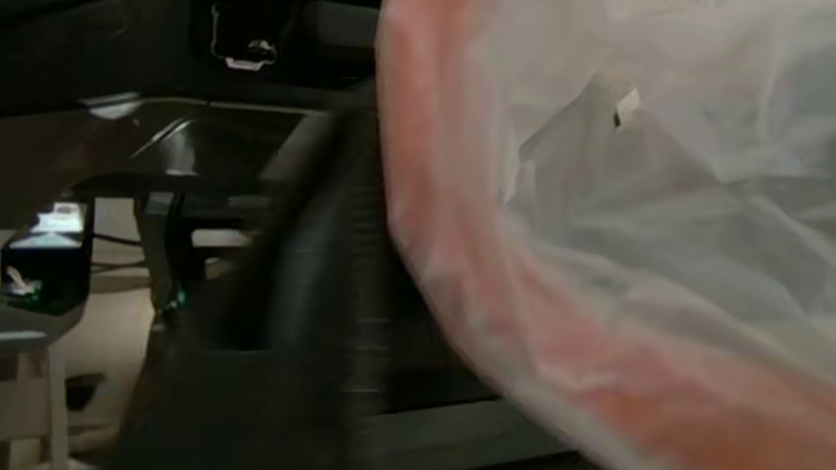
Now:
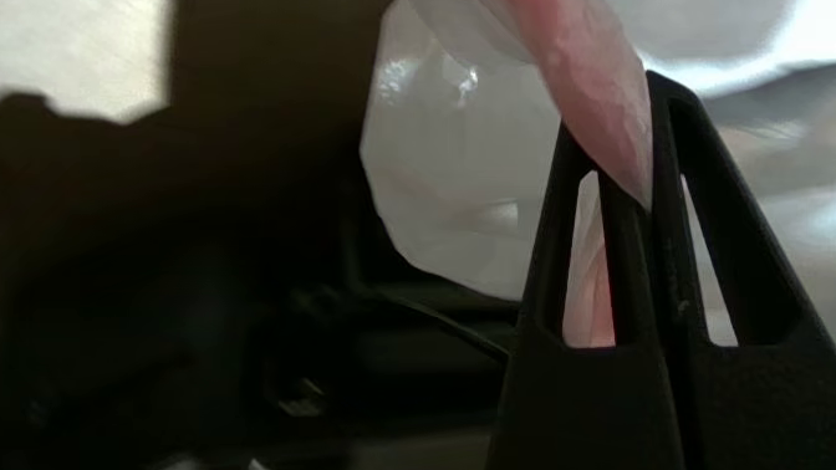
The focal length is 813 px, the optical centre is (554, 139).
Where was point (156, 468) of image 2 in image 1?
[91, 98]
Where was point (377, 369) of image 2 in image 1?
[333, 40]
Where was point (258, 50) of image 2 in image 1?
out of view
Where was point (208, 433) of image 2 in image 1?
[150, 73]
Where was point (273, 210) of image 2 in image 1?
out of view
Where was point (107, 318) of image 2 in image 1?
out of view
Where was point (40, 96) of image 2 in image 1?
out of view
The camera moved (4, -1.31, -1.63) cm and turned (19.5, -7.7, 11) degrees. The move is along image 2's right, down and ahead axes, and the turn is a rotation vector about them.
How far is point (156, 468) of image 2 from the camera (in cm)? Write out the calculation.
Same point in image 1: (91, 98)
Lens distortion: small
With the camera's turn undone = (91, 98) rotated by (-19.5, 7.7, -11) degrees = (232, 454)
Parallax in x = 232 - 156 = 76 px
Pixels from centre = 232 - 554 = -322 px
Depth = (focal length · move right - pixels from centre · move ahead) / parallax = (813 · 4 - (-322) · (-1.63)) / 76 = (3252 - 524.86) / 76 = 2727.14 / 76 = 35.9 cm
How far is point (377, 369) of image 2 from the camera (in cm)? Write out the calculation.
Same point in image 1: (333, 40)
Lens distortion: small
With the camera's turn undone = (333, 40) rotated by (-19.5, 7.7, -11) degrees = (455, 352)
Parallax in x = 455 - 377 = 78 px
Pixels from centre = 455 - 554 = -99 px
Depth = (focal length · move right - pixels from centre · move ahead) / parallax = (813 · 4 - (-99) · (-1.63)) / 78 = (3252 - 161.37) / 78 = 3090.63 / 78 = 39.6 cm
